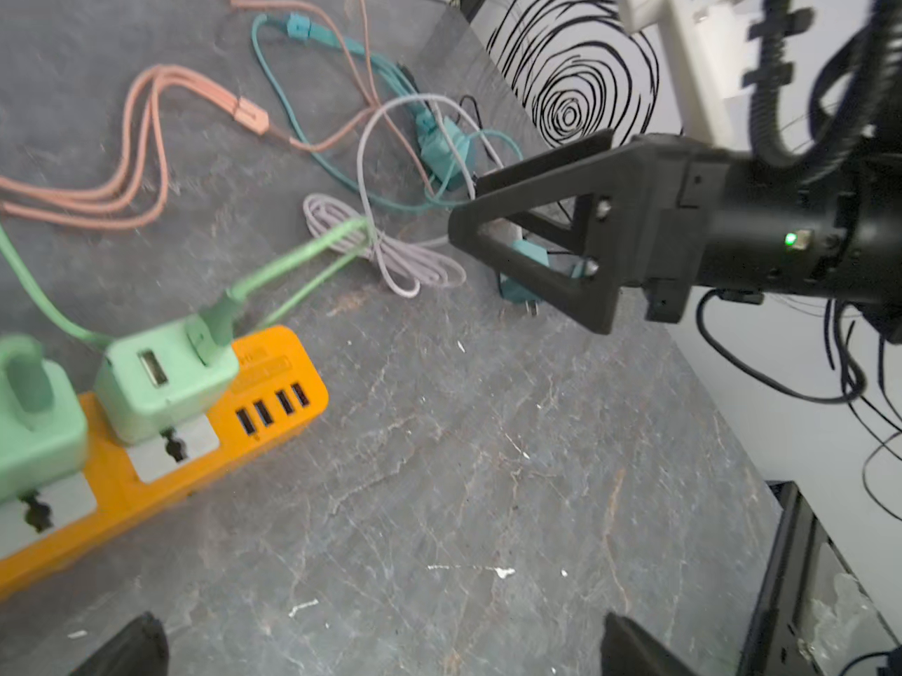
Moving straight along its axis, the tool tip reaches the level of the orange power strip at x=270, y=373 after 145 millimeters.
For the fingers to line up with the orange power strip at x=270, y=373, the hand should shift 53 millimeters to the left.
